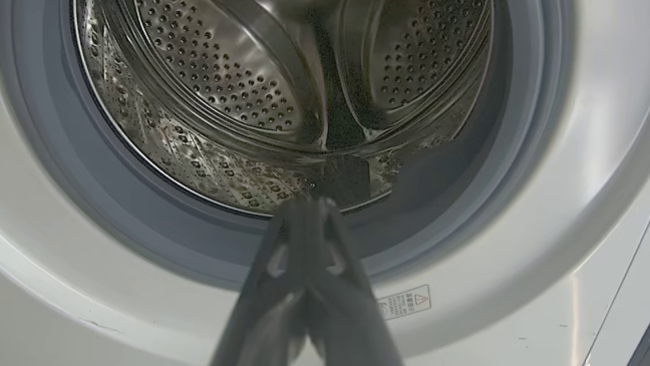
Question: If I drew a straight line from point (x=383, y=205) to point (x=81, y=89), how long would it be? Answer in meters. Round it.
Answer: 0.26 meters.

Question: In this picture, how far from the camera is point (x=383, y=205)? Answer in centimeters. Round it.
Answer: 42 centimeters.

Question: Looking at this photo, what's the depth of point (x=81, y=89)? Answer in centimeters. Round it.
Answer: 37 centimeters.

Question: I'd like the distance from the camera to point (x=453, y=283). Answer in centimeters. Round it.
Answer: 38 centimeters.

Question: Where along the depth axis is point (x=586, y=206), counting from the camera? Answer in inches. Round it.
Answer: 13 inches.

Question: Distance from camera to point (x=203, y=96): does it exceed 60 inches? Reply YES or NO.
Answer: NO.

